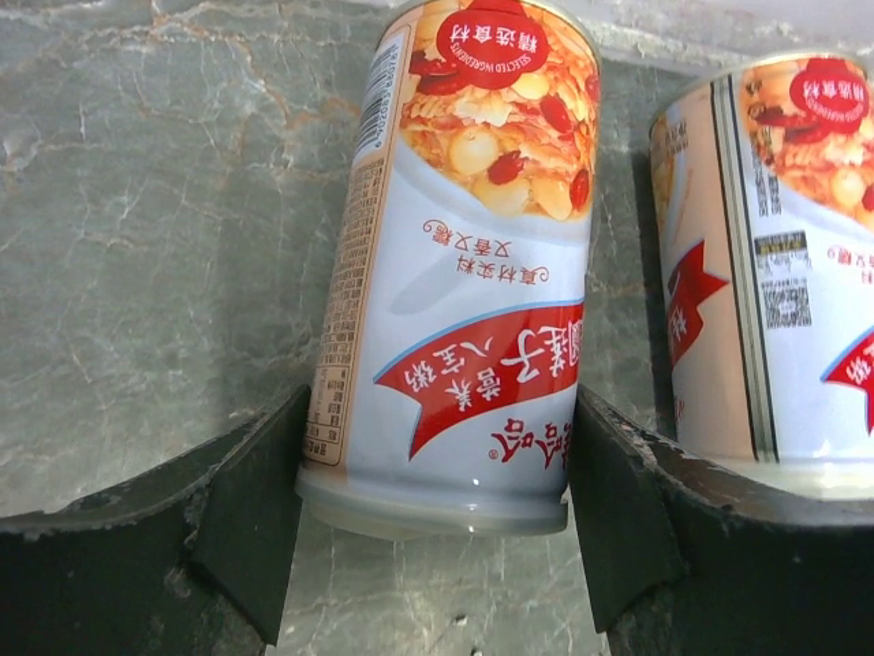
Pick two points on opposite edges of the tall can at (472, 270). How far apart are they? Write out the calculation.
Physical size ~ 5.7 cm
Opposite edges: (336, 259), (583, 279)
Size in the image = sqrt((583 - 336)**2 + (279 - 259)**2) = 248 px
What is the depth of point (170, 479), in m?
0.08
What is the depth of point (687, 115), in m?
0.16
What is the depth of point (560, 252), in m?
0.12
